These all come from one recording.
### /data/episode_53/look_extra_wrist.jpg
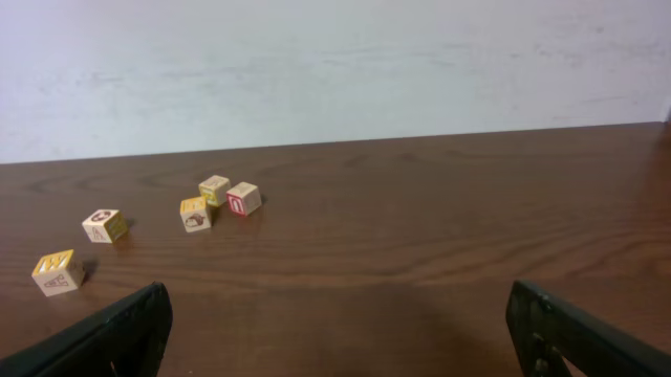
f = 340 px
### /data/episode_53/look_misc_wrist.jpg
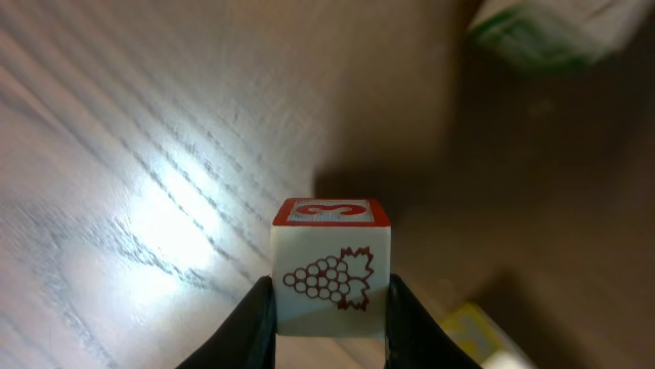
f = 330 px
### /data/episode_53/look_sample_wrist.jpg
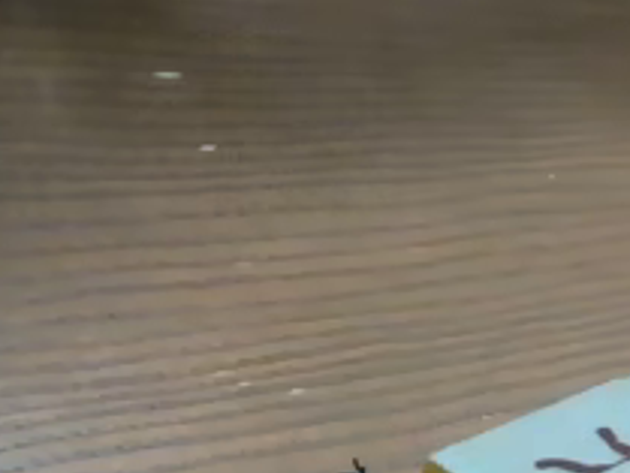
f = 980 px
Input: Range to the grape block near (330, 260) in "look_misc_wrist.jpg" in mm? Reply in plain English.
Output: Depth: 84 mm.
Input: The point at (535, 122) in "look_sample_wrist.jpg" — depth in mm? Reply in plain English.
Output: Roughly 272 mm from the viewpoint.
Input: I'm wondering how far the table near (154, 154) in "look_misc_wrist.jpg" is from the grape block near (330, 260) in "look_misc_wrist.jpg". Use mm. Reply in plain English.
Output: Straight line: 70 mm.
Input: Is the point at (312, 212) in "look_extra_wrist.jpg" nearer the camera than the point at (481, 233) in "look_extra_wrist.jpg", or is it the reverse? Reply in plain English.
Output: the point at (481, 233) in "look_extra_wrist.jpg"
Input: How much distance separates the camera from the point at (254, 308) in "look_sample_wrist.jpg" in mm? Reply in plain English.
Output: 222 mm or so.
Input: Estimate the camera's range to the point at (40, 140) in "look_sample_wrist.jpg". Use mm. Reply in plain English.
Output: Depth: 195 mm.
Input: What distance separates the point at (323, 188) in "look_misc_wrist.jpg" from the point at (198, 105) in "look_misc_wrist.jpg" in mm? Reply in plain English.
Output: Somewhere around 49 mm.
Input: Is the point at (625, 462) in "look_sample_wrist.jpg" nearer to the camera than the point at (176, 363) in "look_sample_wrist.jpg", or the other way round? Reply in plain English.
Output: The point at (625, 462) in "look_sample_wrist.jpg" is nearer the lens.
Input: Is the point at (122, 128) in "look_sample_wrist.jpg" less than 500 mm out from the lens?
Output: yes
